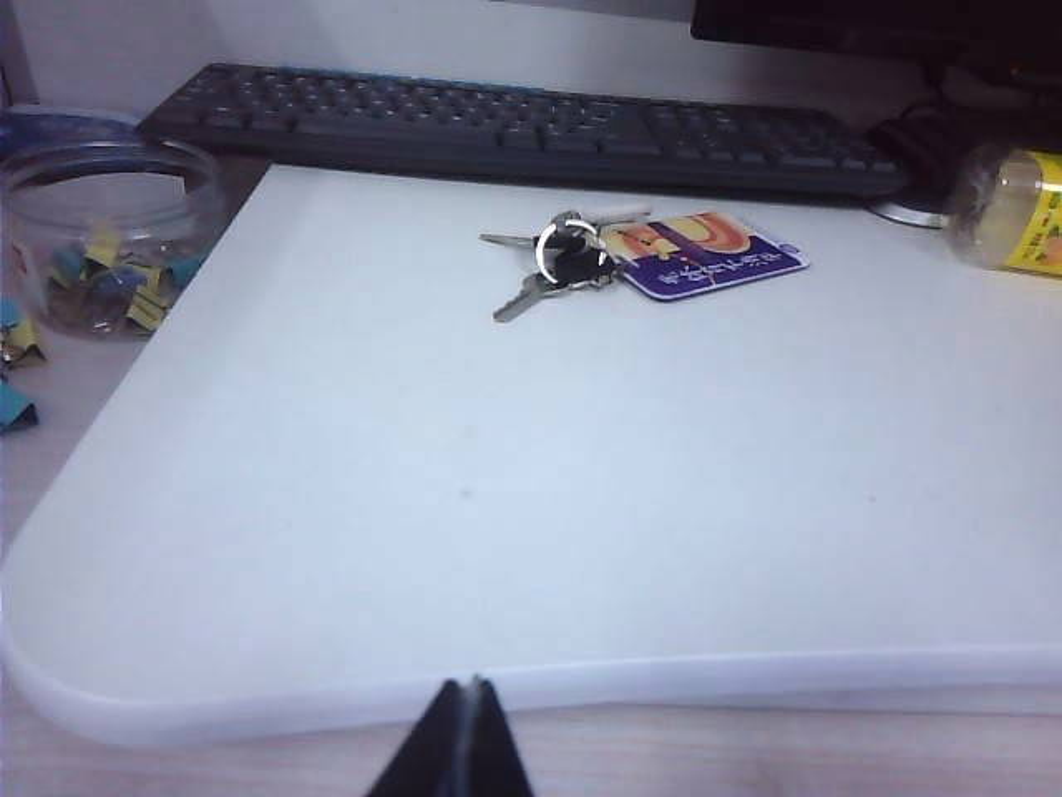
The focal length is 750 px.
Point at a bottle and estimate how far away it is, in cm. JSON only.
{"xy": [1004, 206], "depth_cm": 40.4}
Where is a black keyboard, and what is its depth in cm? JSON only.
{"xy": [311, 117], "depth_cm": 43.6}
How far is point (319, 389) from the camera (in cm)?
27.1
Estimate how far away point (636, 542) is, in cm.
22.9
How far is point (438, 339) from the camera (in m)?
0.306
